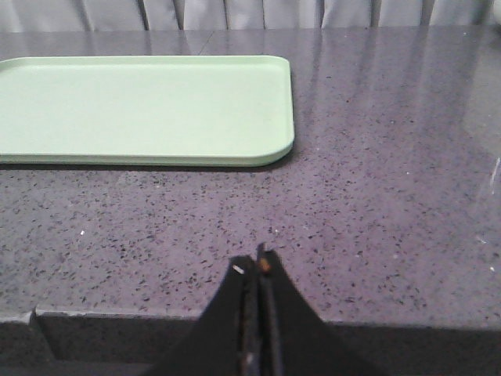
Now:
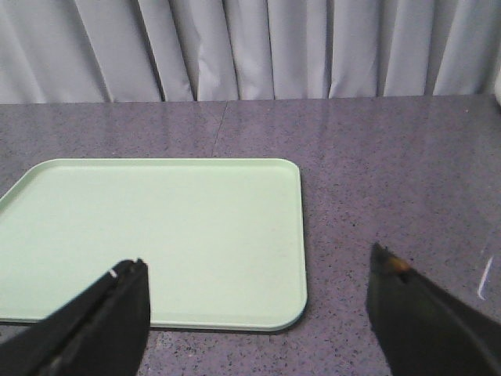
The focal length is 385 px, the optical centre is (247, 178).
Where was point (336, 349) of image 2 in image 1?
[326, 181]
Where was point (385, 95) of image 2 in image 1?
[379, 25]
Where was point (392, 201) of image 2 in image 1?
[389, 86]
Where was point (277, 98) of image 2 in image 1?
[267, 28]
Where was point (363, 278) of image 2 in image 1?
[358, 134]
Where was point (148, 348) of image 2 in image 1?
[108, 182]
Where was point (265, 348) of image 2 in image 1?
[245, 181]
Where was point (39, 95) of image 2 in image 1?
[17, 27]
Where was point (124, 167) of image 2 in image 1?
[98, 65]
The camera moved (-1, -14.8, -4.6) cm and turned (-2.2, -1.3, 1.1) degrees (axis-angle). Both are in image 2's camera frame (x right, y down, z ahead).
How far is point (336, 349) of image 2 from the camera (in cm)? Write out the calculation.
In image 1: (326, 181)
Lens distortion: small
With the camera's turn undone = (326, 181) rotated by (2.2, 1.3, -1.1) degrees = (335, 165)
Parallax in y = 165 − 349 = -184 px
Pixels from centre = 165 − 178 = -13 px
Depth = (focal length × move down − pixels from centre × move ahead) / parallax = (385 × (-14.8) − (-13) × (-4.6)) / (-184) = (-5698 − 59.8) / (-184) = -5757.8 / (-184) = 31.3 cm
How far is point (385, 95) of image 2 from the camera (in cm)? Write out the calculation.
In image 1: (379, 25)
Lens distortion: small
With the camera's turn undone = (379, 25) rotated by (2.2, 1.3, -1.1) degrees = (388, 4)
Parallax in y = 4 − 95 = -91 px
Pixels from centre = 4 − 178 = -174 px
Depth = (focal length × move down − pixels from centre × move ahead) / parallax = (385 × (-14.8) − (-174) × (-4.6)) / (-91) = (-5698 − 800.4) / (-91) = -6498.4 / (-91) = 71.4 cm
